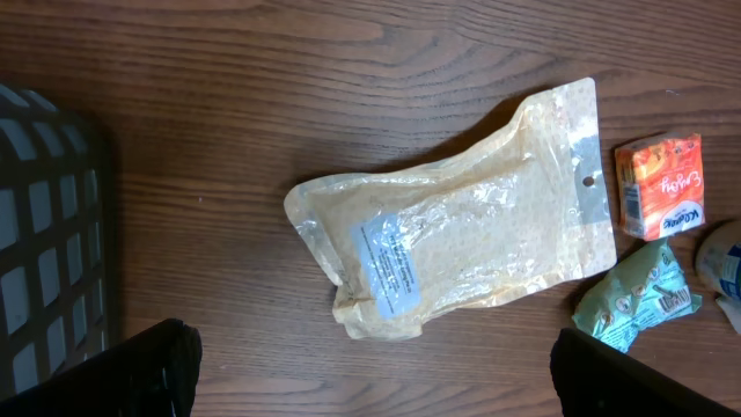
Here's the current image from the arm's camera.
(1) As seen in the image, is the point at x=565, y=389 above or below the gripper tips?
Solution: below
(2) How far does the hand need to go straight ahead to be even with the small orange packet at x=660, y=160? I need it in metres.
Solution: 0.194 metres
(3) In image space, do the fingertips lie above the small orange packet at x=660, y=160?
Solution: no
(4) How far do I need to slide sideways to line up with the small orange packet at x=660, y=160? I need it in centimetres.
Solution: right 21.5 centimetres
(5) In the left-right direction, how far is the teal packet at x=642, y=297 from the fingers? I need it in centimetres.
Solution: right 21.1 centimetres
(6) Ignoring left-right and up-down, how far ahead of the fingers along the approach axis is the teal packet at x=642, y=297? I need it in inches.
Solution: 6.3 inches
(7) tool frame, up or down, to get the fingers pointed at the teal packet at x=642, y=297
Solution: down
